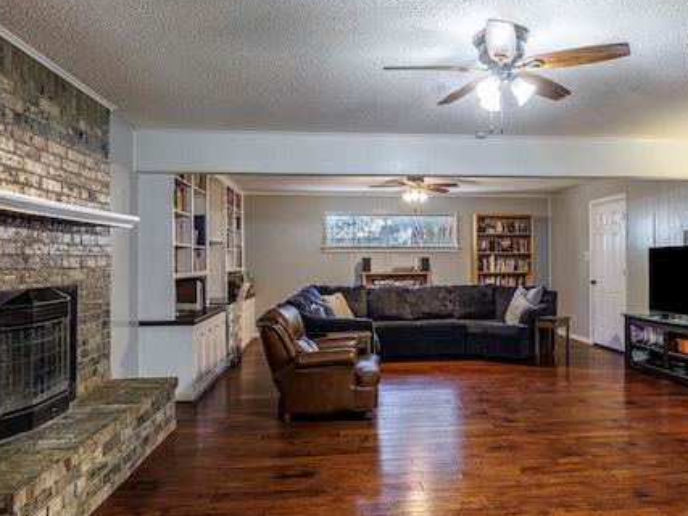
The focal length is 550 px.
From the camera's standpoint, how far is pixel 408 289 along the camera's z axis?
7778 millimetres

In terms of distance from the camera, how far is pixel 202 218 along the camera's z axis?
6383mm

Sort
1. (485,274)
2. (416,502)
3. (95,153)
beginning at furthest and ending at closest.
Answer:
(485,274)
(95,153)
(416,502)

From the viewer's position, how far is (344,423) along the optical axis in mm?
4166

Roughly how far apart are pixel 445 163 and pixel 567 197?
447 centimetres

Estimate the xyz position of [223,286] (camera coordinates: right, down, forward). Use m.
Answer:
(-1.52, 0.36, 7.11)

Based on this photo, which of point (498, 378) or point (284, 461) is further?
point (498, 378)

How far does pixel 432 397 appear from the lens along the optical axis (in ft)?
16.0

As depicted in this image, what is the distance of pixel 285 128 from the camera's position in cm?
473

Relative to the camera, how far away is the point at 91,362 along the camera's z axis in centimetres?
377

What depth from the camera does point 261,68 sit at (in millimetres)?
3340

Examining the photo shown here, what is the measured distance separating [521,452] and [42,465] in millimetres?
2651

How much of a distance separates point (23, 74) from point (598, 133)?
4362mm

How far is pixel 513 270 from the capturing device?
30.3ft

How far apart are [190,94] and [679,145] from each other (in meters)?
4.37

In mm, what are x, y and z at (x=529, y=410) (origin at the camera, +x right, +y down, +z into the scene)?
(1513, 1241, 4401)

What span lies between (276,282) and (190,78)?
5.84 meters

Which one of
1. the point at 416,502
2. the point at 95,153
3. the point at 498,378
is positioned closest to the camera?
the point at 416,502

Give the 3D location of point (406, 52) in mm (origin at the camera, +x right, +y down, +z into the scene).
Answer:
(347, -1119, 3031)

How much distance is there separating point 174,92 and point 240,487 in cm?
256

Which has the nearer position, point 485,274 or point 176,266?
point 176,266

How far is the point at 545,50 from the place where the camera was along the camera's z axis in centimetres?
299
